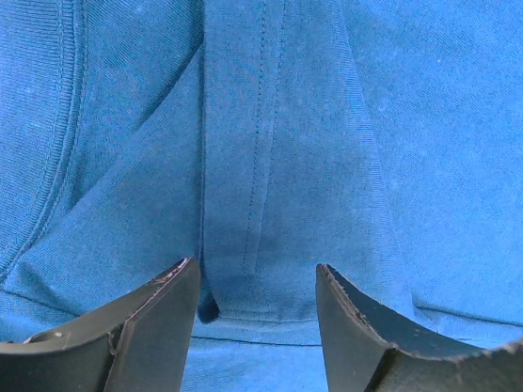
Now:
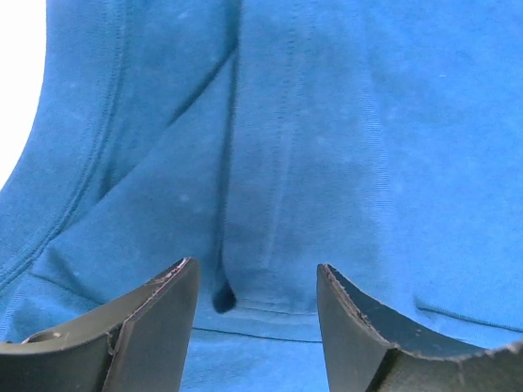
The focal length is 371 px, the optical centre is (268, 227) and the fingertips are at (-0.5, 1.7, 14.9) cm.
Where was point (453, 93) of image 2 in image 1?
[452, 79]
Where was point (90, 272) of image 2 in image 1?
[66, 285]
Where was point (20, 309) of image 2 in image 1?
out of view
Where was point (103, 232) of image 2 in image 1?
[76, 244]
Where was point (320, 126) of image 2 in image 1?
[301, 123]
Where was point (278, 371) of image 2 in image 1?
[273, 376]
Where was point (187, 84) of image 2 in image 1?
[152, 85]
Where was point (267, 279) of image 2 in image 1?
[254, 286]
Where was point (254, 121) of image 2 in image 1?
[228, 121]
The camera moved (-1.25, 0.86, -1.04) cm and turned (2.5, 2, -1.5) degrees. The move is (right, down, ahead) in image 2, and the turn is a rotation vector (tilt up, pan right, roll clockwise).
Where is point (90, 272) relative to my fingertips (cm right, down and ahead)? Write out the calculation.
Same point in image 1: (66, 285)
Lens distortion: small
Corrected for the turn = (66, 285) rotated by (-2.5, -2, 1.5) degrees = (46, 297)
Disparity in x = 46 - 90 = -44 px
Pixels from centre = 46 - 268 = -222 px
Depth = (focal length × move right - pixels from centre × move ahead) / disparity = (371 × (-1.25) - (-222) × (-1.04)) / (-44) = (-463.75 - 230.88) / (-44) = -694.63 / (-44) = 15.8 cm
Right of the camera = (x - centre x) × depth / focal length = (90 - 268) × 15.8 / 371 = -7.6 cm
Down from the camera = (y - centre y) × depth / focal length = (272 - 227) × 15.8 / 371 = 1.9 cm
From the fingertips = (right, down, depth) - fingertips = (-7.6, 1.9, 15.8) - (-0.5, 1.7, 14.9) = (-7.1, 0.2, 0.9) cm
Between the fingers? no
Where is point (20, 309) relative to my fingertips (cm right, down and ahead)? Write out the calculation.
Same point in image 1: out of view, so can't triangulate
Estimated depth ≈ 14.0 cm
Right of the camera = (x - centre x) × depth / focal length = (20 - 268) × 14.0 / 371 = -9.4 cm
Down from the camera = (y - centre y) × depth / focal length = (309 - 227) × 14.0 / 371 = 3.1 cm
From the fingertips = (right, down, depth) - fingertips = (-9.4, 3.1, 14.0) - (-0.5, 1.7, 14.9) = (-8.9, 1.4, -0.9) cm
Between the fingers? no
